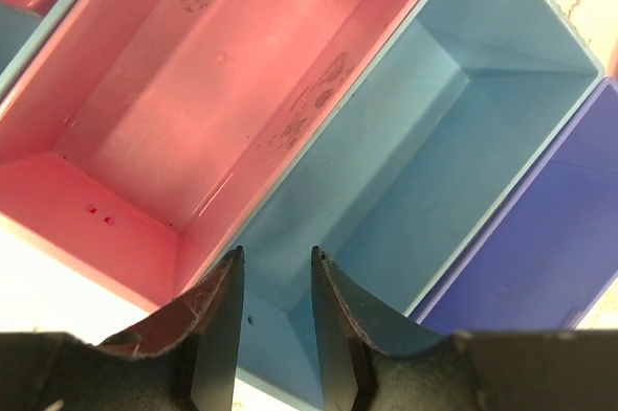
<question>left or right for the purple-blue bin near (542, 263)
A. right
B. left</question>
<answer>A. right</answer>
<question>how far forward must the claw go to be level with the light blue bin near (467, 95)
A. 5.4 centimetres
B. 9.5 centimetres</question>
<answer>B. 9.5 centimetres</answer>
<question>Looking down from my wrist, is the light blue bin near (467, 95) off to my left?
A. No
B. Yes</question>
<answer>A. No</answer>
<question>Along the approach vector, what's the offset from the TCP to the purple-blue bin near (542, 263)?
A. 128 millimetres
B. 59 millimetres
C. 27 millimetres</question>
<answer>C. 27 millimetres</answer>
